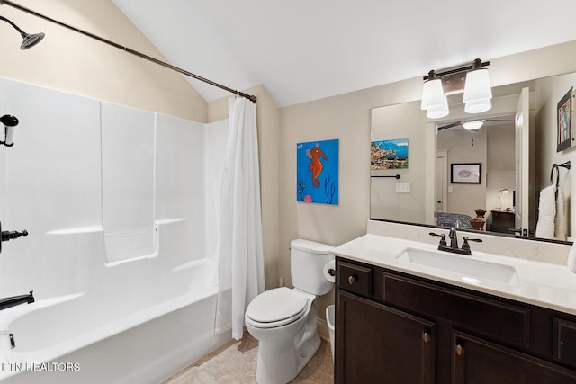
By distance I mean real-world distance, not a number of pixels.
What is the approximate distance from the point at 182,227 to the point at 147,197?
0.45m

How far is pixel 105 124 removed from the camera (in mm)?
1968

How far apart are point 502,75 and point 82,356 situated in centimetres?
276

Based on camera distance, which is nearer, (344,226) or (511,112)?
(511,112)

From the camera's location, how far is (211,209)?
2.64 metres

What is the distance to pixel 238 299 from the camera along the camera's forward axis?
2.01 metres

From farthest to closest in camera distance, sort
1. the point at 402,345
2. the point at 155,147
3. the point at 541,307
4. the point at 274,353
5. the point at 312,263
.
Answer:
the point at 155,147, the point at 312,263, the point at 274,353, the point at 402,345, the point at 541,307

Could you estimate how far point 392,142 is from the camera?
1.74m

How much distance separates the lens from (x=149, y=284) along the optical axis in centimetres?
218

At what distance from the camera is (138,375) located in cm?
150

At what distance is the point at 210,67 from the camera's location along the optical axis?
220 cm

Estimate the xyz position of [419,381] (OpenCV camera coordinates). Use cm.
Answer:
(60, 87, 111)

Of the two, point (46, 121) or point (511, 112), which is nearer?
point (511, 112)

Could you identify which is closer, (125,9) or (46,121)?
(46,121)

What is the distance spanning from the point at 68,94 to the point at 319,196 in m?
2.04

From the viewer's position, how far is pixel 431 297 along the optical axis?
3.55 ft

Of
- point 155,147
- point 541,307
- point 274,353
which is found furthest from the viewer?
point 155,147

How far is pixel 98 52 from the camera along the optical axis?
6.42ft

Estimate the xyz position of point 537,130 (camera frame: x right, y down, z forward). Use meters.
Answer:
(1.31, -0.32, 1.28)

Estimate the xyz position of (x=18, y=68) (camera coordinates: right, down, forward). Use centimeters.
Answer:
(-180, -82, 163)

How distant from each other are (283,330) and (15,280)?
1772 millimetres

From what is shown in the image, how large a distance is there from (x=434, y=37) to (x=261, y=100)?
52.4 inches

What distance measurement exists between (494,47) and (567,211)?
0.93 metres
